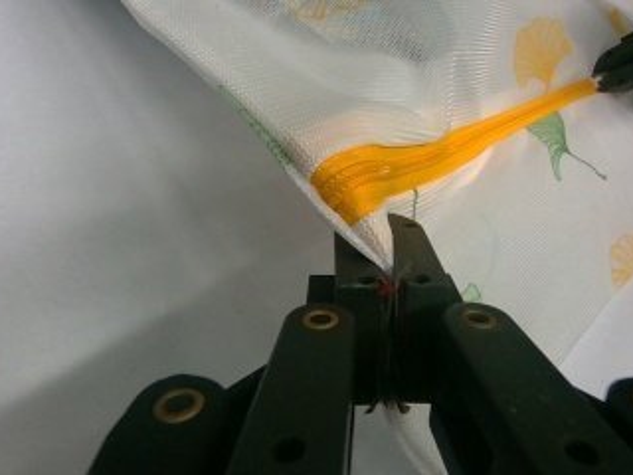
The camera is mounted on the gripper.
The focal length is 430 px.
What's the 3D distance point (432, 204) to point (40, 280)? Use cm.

13.8 centimeters

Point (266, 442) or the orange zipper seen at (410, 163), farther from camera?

the orange zipper seen at (410, 163)

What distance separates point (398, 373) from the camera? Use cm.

8.0 centimeters

